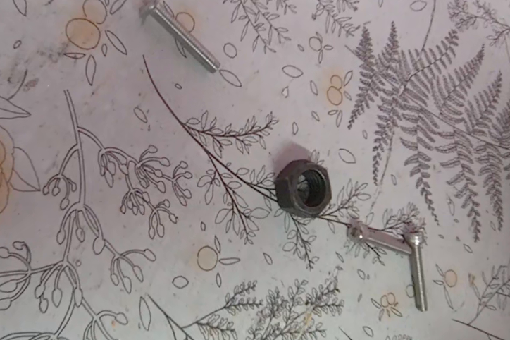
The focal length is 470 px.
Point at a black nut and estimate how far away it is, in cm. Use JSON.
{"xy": [304, 179], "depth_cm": 20.5}
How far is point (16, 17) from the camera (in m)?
0.169
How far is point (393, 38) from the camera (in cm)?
23.9
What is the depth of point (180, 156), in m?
0.188
